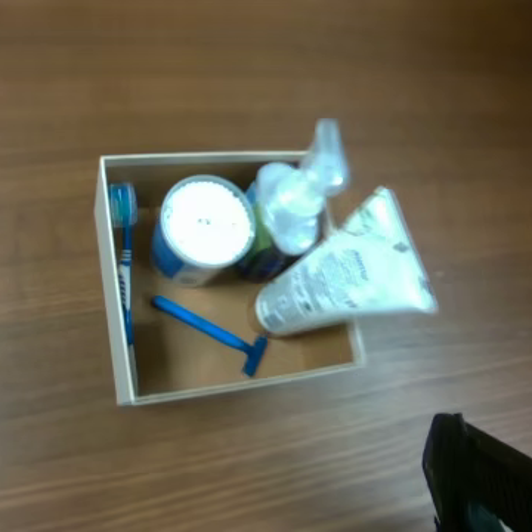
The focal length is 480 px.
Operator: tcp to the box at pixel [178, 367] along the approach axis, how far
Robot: around 27.9 centimeters
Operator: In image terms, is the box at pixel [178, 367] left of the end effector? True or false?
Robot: true
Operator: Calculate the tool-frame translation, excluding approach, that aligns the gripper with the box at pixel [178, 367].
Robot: left: 1.8 centimeters; down: 19.9 centimeters
